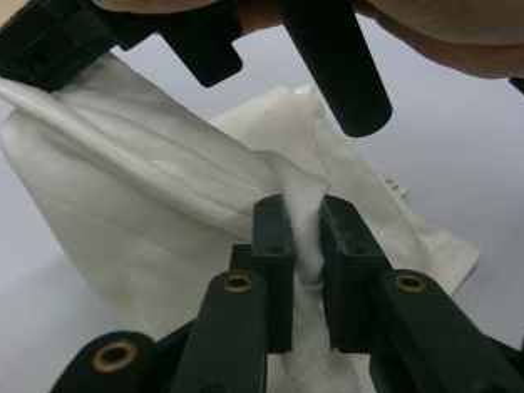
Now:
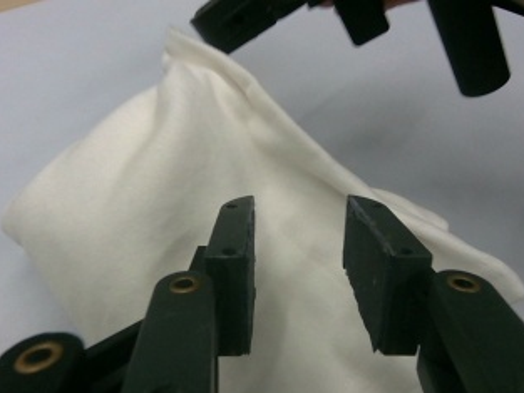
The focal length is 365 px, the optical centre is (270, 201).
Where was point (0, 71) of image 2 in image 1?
hidden
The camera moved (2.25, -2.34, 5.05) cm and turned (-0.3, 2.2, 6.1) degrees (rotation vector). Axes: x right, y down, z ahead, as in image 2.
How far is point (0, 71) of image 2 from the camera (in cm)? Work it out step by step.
In image 1: hidden, so can't triangulate
Depth by eye ≈ 26.0 cm
